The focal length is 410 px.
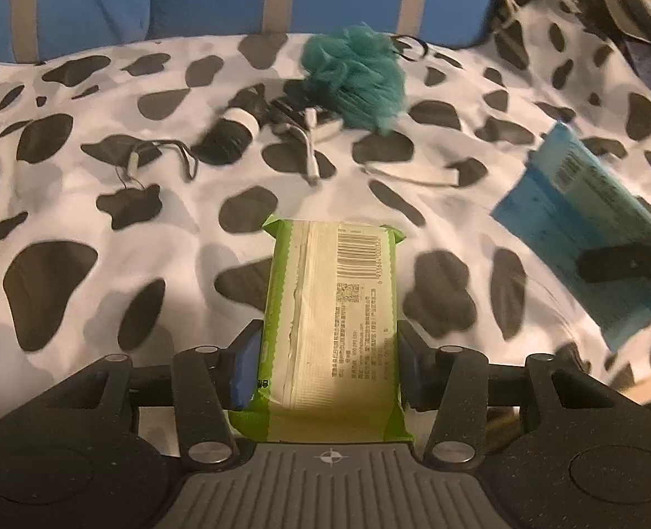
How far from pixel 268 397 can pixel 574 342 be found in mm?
322

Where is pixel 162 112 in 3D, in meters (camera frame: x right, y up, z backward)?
(-0.185, 0.168, -0.415)

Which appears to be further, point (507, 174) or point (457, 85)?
point (457, 85)

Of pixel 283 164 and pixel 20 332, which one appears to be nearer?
pixel 20 332

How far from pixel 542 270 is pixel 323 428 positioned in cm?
30.4

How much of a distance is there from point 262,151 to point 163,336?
0.23 m

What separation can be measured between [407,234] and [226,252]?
0.15 metres

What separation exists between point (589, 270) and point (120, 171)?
0.40 meters

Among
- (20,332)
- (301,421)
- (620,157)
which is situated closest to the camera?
(301,421)

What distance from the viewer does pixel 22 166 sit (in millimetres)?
326

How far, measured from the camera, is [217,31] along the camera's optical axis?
1.769 feet

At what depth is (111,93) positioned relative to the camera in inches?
15.79

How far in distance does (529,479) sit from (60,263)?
0.33 metres

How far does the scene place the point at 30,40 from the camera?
423 mm

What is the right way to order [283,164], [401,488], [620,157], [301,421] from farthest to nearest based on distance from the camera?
[620,157] > [283,164] > [301,421] > [401,488]

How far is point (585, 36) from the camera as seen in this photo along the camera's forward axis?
0.53 meters

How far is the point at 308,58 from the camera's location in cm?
40.7

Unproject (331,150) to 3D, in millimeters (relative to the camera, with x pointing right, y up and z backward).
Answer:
(7, 119, -420)

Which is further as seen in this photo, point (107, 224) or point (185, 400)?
point (107, 224)

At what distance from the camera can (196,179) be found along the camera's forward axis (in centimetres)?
36.0

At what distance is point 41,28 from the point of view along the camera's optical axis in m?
0.42

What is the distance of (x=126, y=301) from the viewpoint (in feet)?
0.87

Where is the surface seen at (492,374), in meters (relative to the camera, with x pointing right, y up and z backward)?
(0.038, -0.026, -0.088)
